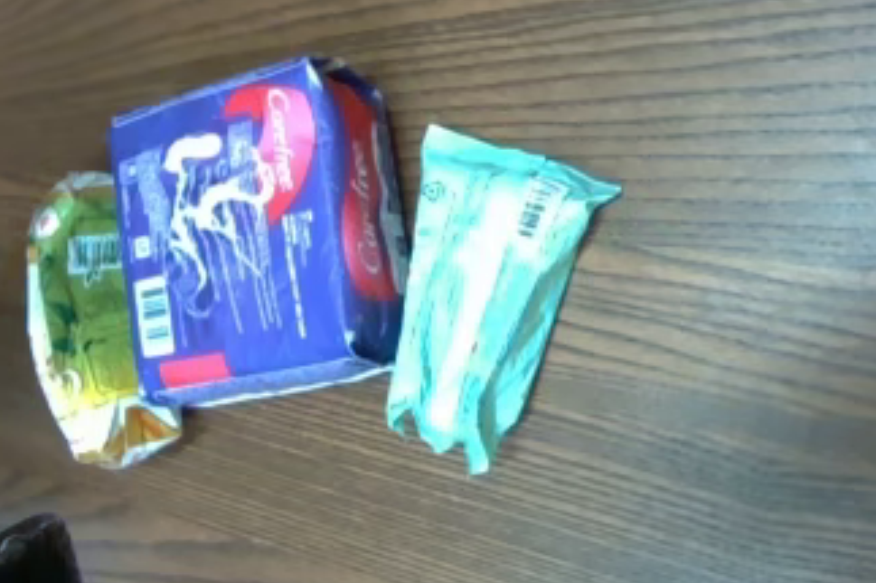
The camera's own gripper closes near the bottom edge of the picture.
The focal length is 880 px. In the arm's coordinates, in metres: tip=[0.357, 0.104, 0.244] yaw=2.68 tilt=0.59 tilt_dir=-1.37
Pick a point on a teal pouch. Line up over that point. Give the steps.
Teal pouch: pixel (511, 204)
Spot straight below the gripper: (761, 351)
Offset right in the image: about -0.092 m
Offset up in the image: about 0.056 m
Image right, in the arm's axes = (cos(yaw), sin(yaw)) = (cos(2.68), sin(2.68)) = (-0.895, 0.445)
Image up, in the arm's axes = (-sin(yaw), cos(yaw)) = (-0.445, -0.895)
Move = offset right * image right + offset up * image up = -0.092 * (-0.895, 0.445) + 0.056 * (-0.445, -0.895) = (0.057, -0.091) m
Goal = tip + move = (0.357, 0.104) + (0.057, -0.091) = (0.414, 0.013) m
Length of the move = sqrt(0.057^2 + (-0.091)^2) = 0.107 m
Lined up already (within 0.02 m)? 0.107 >= 0.02, so no
